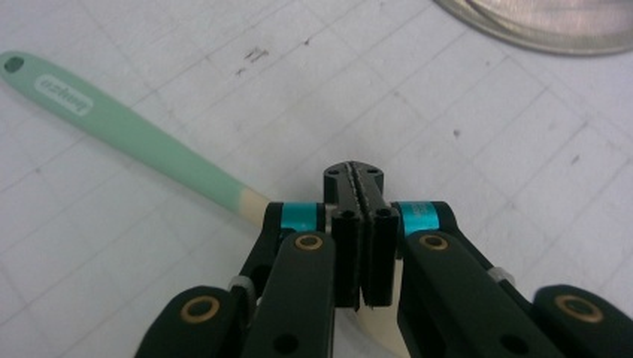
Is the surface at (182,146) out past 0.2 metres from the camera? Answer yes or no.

no

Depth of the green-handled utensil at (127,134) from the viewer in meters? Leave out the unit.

0.12

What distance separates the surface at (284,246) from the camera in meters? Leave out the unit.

0.07

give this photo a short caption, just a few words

robot gripper above a green-handled utensil

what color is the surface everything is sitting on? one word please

white

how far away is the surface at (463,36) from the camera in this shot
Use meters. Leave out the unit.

0.13

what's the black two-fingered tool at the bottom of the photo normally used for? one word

gripping

